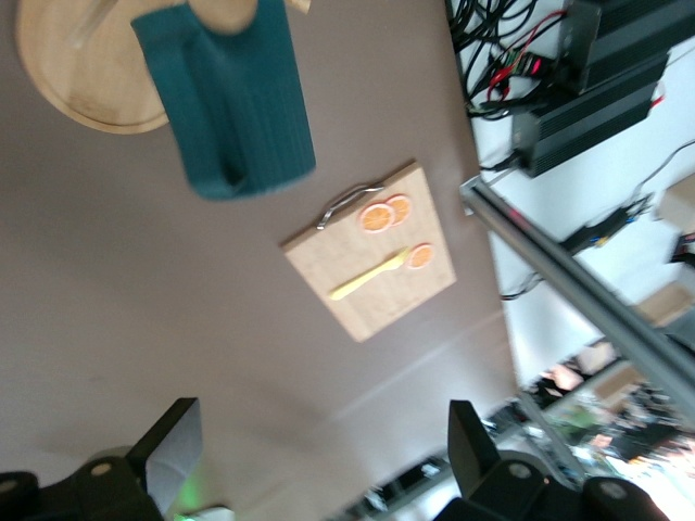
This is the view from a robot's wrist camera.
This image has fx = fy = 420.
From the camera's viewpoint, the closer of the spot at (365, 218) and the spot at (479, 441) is the spot at (479, 441).
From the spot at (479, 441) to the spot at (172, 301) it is 56.4 centimetres.
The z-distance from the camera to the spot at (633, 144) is 86.1 centimetres.
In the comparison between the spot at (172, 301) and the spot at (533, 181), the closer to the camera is the spot at (172, 301).
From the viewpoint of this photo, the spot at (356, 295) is 75.6 centimetres away.
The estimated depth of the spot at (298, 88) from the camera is 22.8 centimetres.
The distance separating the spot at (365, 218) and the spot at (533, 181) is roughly 37.2 centimetres.
